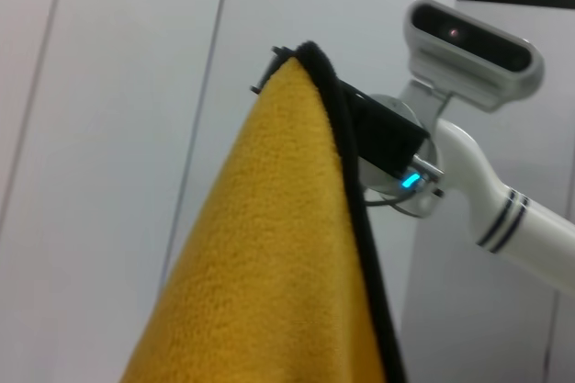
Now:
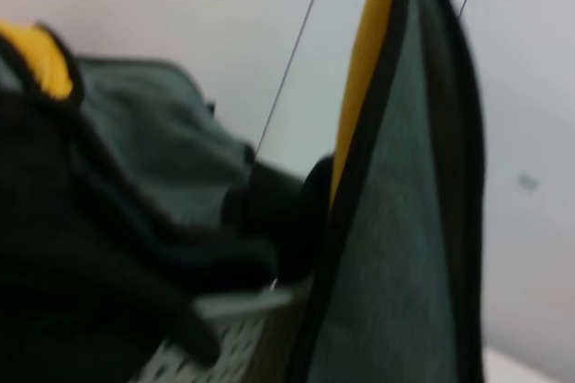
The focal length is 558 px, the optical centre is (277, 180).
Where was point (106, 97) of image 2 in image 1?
out of view
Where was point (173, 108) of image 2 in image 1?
out of view
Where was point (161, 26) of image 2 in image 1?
out of view
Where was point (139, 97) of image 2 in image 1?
out of view
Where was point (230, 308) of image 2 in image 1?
out of view
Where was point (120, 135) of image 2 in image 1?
out of view
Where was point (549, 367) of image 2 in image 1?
out of view
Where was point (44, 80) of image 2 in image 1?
out of view
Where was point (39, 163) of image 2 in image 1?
out of view
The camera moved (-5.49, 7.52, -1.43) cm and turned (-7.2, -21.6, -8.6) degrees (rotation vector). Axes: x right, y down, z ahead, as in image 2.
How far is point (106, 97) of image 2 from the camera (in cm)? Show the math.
Match in image 1: out of view, so can't triangulate
Depth ≈ 32.9 cm
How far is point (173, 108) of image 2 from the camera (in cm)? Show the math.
Match in image 1: out of view, so can't triangulate
Depth ≈ 33.5 cm
